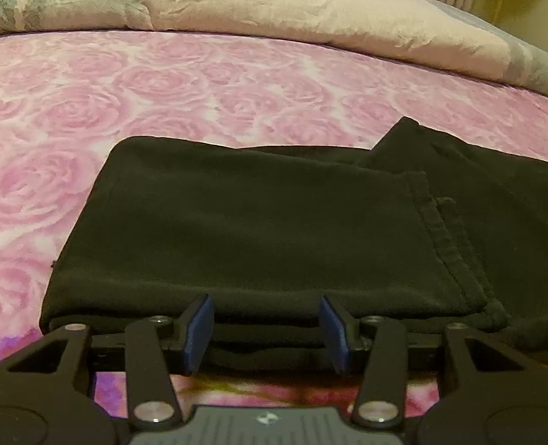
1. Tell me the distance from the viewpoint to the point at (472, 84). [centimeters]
approximately 75.0 cm
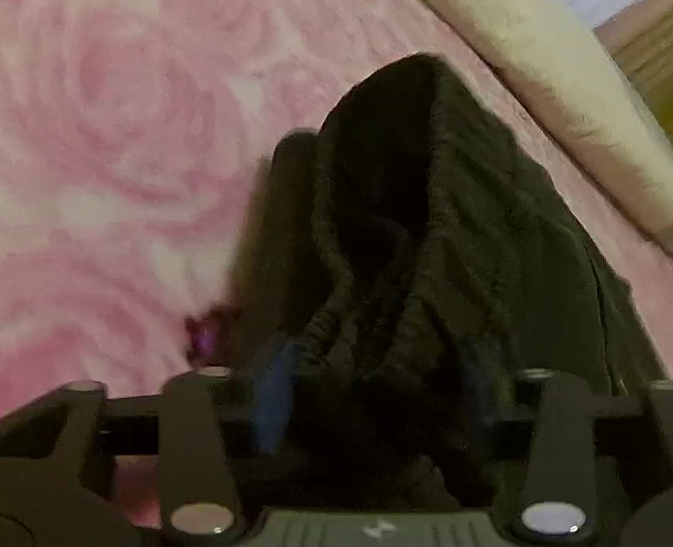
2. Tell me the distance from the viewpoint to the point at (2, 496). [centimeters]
approximately 6.3 cm
